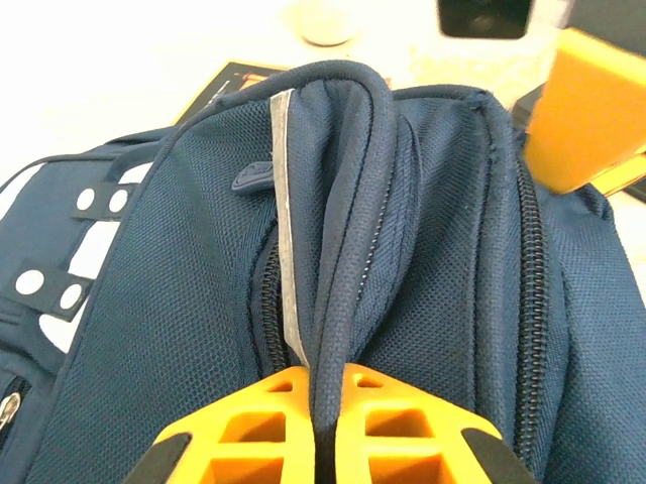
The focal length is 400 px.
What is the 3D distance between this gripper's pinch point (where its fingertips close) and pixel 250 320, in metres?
0.034

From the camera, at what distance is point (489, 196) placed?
94mm

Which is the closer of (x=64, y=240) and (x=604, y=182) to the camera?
(x=604, y=182)

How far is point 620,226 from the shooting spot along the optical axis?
1.080ft

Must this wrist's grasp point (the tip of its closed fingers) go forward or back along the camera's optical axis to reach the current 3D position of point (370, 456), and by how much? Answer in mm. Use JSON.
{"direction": "back", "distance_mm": 35}

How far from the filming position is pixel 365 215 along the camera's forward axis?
0.081 meters

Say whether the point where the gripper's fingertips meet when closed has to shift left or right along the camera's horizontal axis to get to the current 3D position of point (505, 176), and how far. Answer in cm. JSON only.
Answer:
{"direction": "right", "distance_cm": 4.2}

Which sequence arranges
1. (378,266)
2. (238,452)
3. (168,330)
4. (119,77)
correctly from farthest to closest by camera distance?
1. (119,77)
2. (168,330)
3. (378,266)
4. (238,452)

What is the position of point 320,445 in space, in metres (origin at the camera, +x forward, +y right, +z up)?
(0.065, 0.000, -0.034)

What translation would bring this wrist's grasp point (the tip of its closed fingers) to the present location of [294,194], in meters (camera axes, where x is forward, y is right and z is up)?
(0.011, -0.009, 0.047)

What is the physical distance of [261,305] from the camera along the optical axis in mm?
113

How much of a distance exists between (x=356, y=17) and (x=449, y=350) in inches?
23.85

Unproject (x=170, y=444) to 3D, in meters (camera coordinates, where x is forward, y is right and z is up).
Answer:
(0.060, -0.023, -0.031)

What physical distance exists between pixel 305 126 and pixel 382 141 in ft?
0.096

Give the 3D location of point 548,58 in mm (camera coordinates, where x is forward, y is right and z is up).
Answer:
(505, 296, 236)

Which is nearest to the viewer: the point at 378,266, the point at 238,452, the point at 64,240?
the point at 238,452

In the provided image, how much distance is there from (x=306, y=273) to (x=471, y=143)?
0.177 feet

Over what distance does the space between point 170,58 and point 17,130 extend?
20.0cm

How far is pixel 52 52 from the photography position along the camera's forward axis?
0.529 m

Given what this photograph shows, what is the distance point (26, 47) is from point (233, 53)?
0.954 ft

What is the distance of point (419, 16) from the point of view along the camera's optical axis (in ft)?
1.893

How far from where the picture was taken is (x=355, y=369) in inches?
3.36

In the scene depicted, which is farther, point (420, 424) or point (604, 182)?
point (604, 182)

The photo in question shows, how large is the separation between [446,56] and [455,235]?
49.9cm

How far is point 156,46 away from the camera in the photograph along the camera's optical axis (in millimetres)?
539

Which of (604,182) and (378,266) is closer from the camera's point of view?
(378,266)

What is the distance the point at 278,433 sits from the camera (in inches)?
2.86
